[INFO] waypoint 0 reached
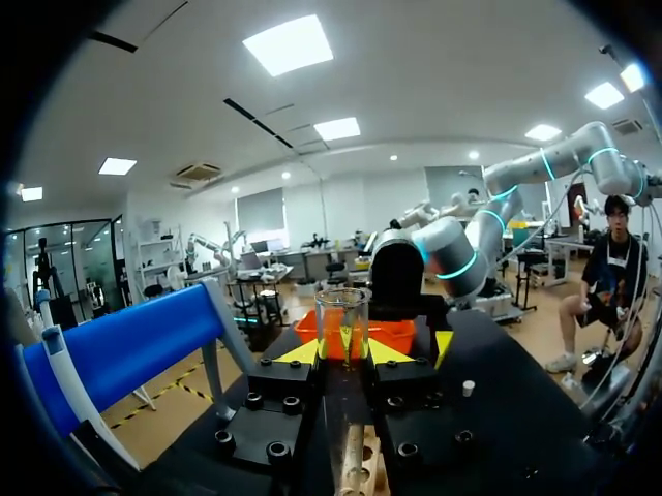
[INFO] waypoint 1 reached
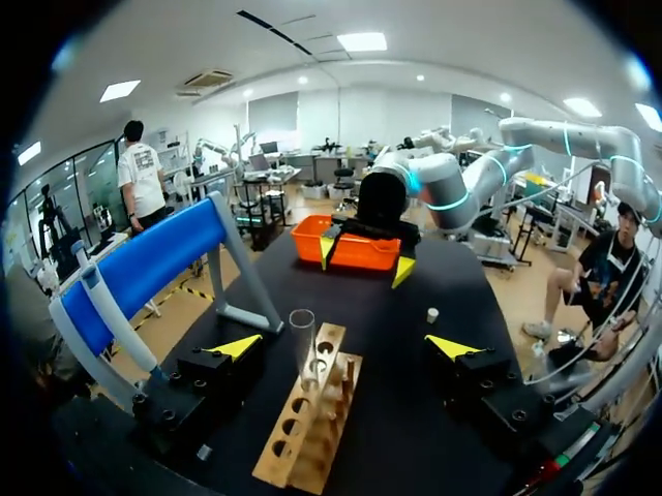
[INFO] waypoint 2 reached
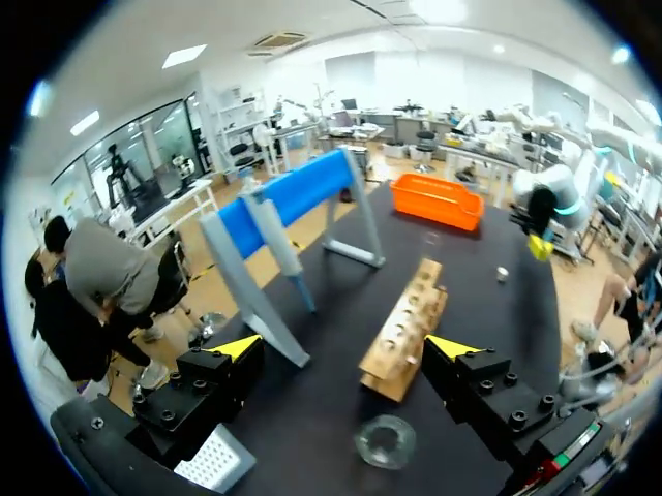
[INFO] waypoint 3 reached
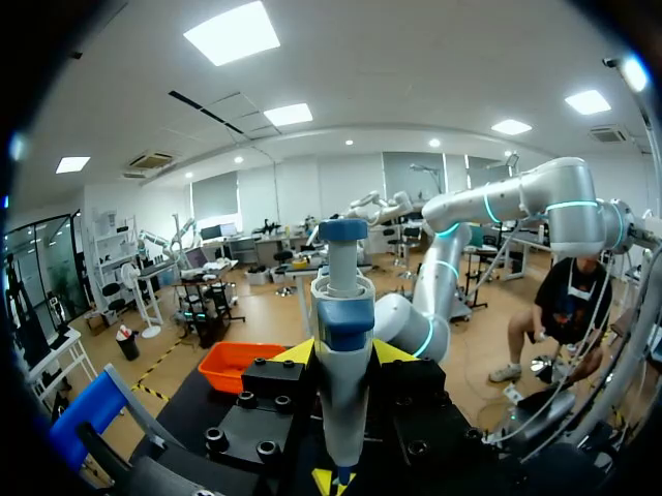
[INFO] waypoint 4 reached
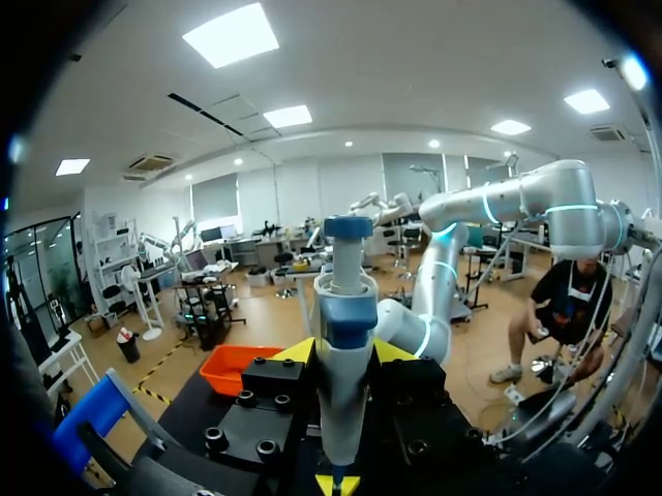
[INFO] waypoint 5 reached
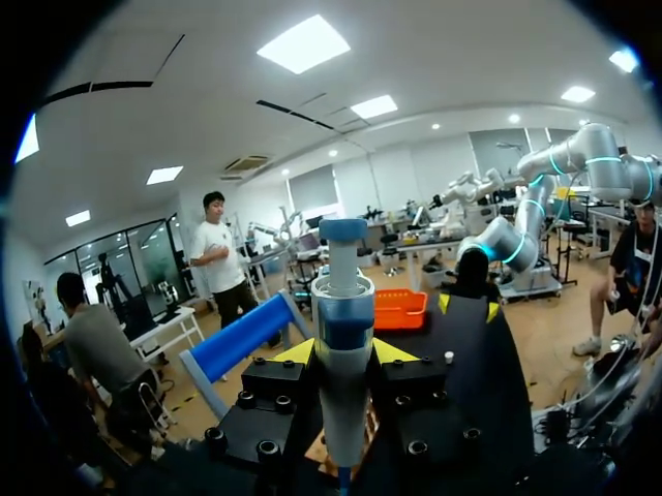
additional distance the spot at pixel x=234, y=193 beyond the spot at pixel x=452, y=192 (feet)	10.4
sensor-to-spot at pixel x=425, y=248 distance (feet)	5.9
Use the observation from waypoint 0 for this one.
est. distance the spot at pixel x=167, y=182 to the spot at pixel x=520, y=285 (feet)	21.5
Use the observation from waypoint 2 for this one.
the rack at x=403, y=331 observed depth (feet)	1.0
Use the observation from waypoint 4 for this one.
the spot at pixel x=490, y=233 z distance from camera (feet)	11.2
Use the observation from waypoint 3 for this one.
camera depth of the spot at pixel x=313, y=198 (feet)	16.2
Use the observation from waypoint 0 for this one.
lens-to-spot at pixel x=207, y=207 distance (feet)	15.9
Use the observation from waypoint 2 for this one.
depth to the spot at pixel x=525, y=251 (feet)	1.6
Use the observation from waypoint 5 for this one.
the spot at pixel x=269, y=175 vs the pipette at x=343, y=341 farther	spot at pixel x=269, y=175
